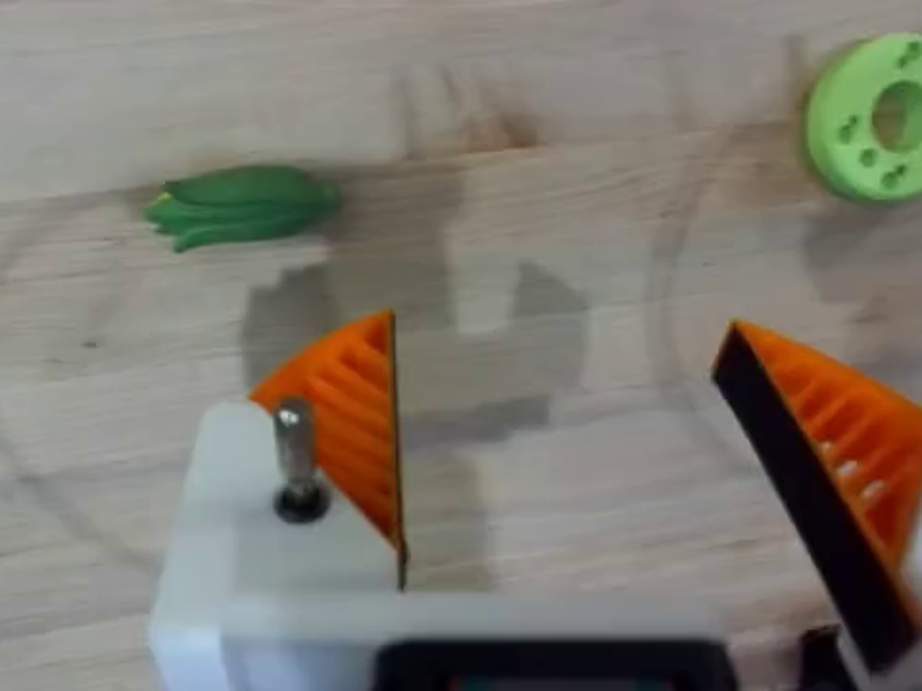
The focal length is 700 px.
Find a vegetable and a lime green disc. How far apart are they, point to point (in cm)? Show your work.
Vegetable: at (242, 202), depth ~ 35.9 cm
Lime green disc: at (892, 116), depth ~ 40.4 cm
Difference in the image plane ~ 37.0 cm
Depth difference = 40.4 - 35.9 = 4.5 cm
Straight-line distance = sqrt(difference in the image plane**2 + depth difference**2) = sqrt(37.0**2 + 4.5**2) = 37.3 cm
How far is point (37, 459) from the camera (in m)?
0.368
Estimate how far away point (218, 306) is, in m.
0.376
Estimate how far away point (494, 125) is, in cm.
39.0
